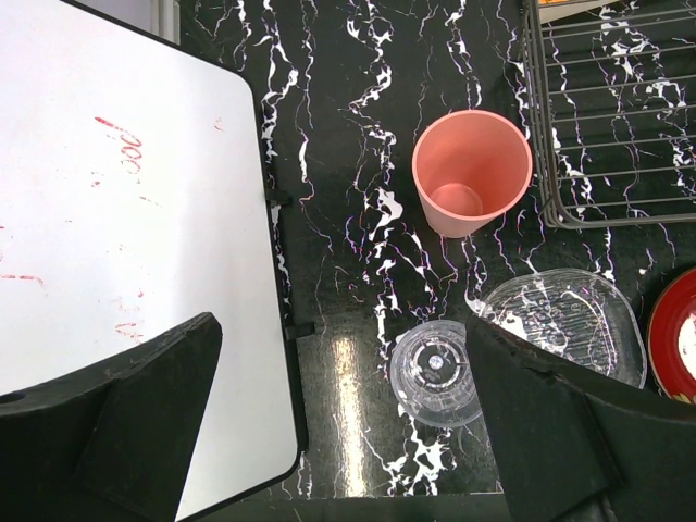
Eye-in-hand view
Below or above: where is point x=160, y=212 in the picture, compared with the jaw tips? Above.
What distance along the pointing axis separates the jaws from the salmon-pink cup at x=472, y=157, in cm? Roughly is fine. Approximately 24 cm.
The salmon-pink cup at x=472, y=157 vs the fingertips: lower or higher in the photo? Higher.
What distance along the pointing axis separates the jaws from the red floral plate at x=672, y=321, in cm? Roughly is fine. Approximately 13 cm.
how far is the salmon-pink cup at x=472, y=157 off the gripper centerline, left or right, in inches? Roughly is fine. Right 4 in.
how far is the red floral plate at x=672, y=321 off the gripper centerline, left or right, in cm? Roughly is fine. Right 29 cm.
